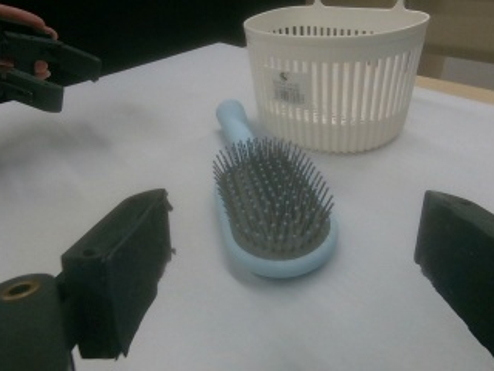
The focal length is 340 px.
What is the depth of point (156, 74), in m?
0.549
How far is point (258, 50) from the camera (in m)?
0.277
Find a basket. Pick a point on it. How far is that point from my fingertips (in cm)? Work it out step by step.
Where the fingertips would meet: at (288, 205), depth ≈ 11.2 cm
Basket: at (334, 54), depth ≈ 24.5 cm
Forward = object depth − fingertip depth = 24.5 − 11.2 = 13.3 cm
Right of the fingertips ≈ 4.4 cm
Down from the fingertips ≈ -10.2 cm
Total distance = √(forward² + right² + down²) = √(13.3² + 4.4² + (-10.2)²) = 17.3 cm
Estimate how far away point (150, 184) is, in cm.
29.3
